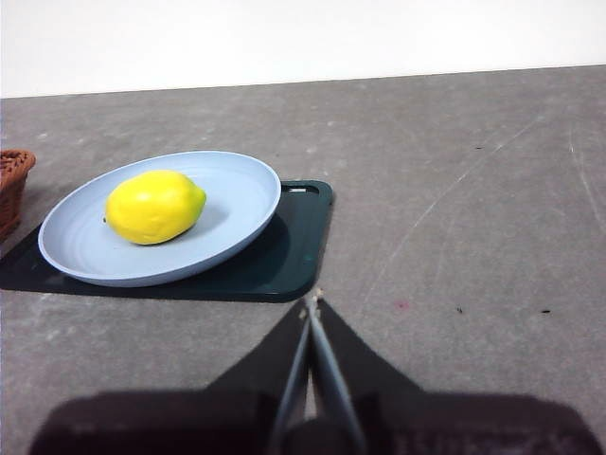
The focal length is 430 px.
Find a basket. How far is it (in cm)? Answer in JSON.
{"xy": [17, 161], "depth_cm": 39.4}
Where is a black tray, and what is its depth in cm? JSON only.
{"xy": [275, 269], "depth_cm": 32.1}
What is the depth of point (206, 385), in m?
0.25
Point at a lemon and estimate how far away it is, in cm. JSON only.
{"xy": [154, 206], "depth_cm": 32.7}
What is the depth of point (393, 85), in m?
0.68
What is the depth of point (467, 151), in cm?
46.5
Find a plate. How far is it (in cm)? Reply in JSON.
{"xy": [79, 244], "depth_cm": 35.6}
